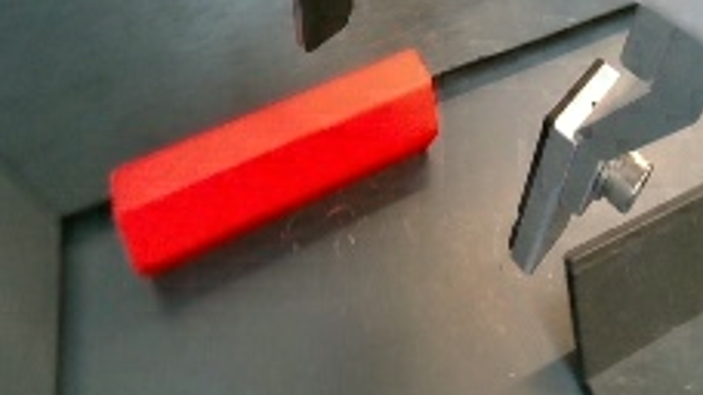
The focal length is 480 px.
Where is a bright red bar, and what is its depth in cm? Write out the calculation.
Location: (183, 202)
Endpoints: (120, 227), (434, 98)
Apparent size = √((434 - 120)² + (227 - 98)²) = 339 px
Real size ≈ 14.8 cm
Depth = focal length · real size / apparent size = 480 · 14.8 / 339 = 21.0 cm
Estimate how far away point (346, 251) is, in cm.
23.4
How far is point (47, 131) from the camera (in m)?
0.230
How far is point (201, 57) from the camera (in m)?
0.245
